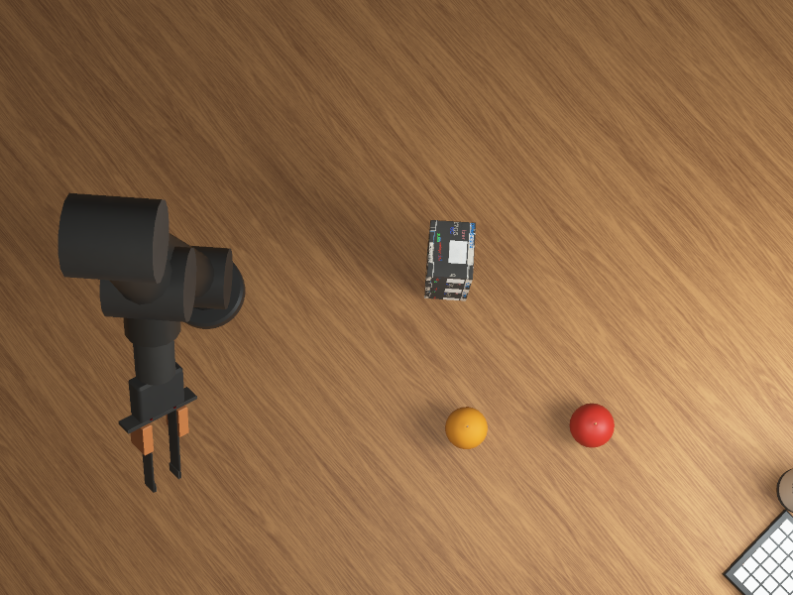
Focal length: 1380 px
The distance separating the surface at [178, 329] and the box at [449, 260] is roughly 1.4ft.
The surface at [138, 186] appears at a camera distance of 6.7ft.
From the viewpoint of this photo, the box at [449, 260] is 6.0ft away.
